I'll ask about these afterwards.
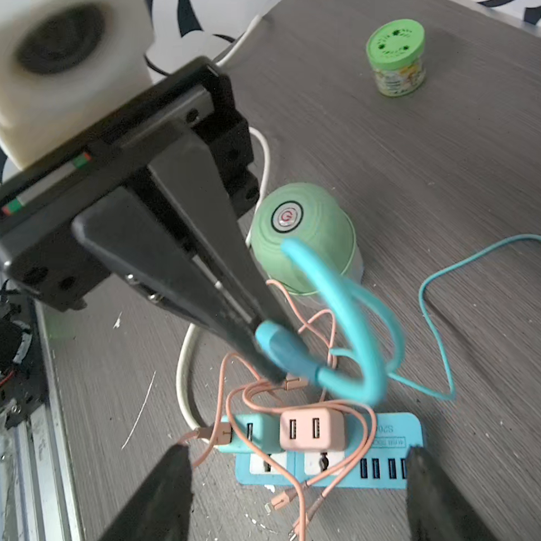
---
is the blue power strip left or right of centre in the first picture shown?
right
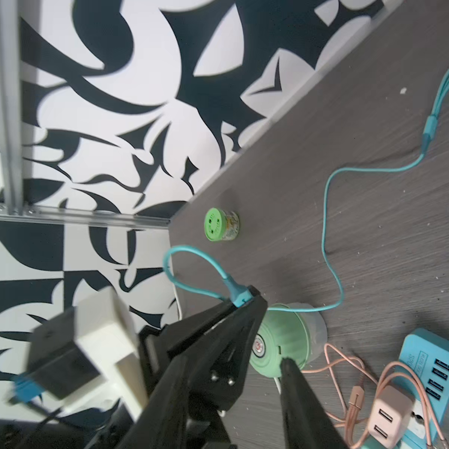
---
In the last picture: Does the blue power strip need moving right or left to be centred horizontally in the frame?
left
